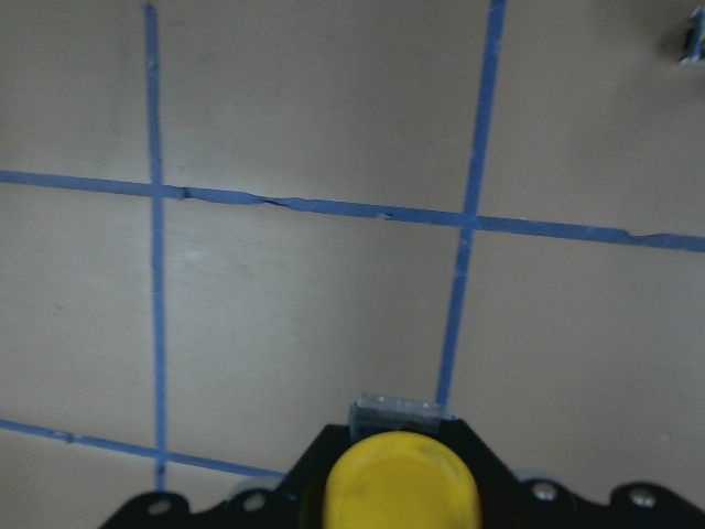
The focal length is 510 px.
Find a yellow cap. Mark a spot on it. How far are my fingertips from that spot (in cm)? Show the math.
Where the fingertips would meet: pixel (392, 449), depth: about 16.0 cm
Yellow cap: pixel (400, 479), depth: about 12.1 cm
Forward = object depth - fingertip depth = 12.1 - 16.0 = -3.9 cm
Right of the fingertips: about -0.1 cm
Down from the fingertips: about -0.7 cm
Straight-line distance = sqrt(forward^2 + right^2 + down^2) = sqrt((-3.9)^2 + (-0.1)^2 + (-0.7)^2) = 4.0 cm
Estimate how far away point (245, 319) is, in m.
0.412
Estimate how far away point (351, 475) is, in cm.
12.3
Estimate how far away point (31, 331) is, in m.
0.453
